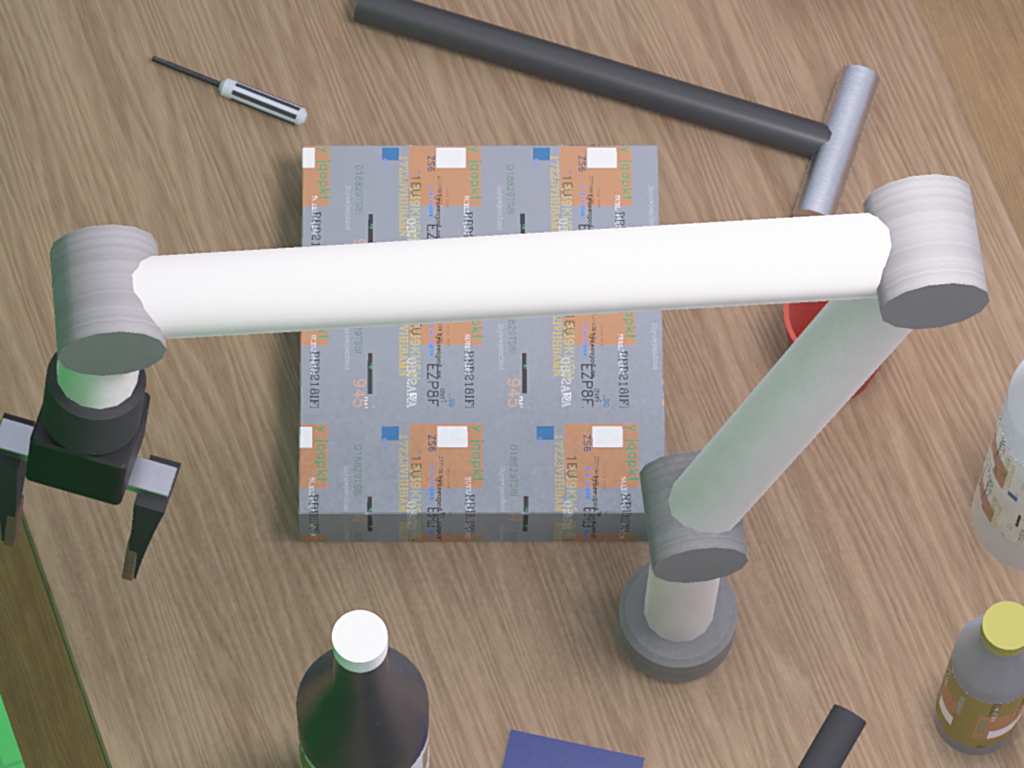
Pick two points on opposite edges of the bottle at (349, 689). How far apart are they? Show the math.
Physical size ≈ 7.2 cm
Edge pixels: (299, 689), (426, 689)
Apparent size = 426 - 299 = 127 px
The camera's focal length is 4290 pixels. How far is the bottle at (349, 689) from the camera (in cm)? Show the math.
Distance = focal length · physical size / apparent size = 4290 · 7.2 / 127 = 243.2 cm
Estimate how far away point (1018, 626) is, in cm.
249.9
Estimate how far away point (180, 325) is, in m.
2.210
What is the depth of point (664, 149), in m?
2.798
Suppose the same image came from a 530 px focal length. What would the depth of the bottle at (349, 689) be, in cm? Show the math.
Distance = focal length · physical size / apparent size = 530 · 7.2 / 127 = 30.0 cm
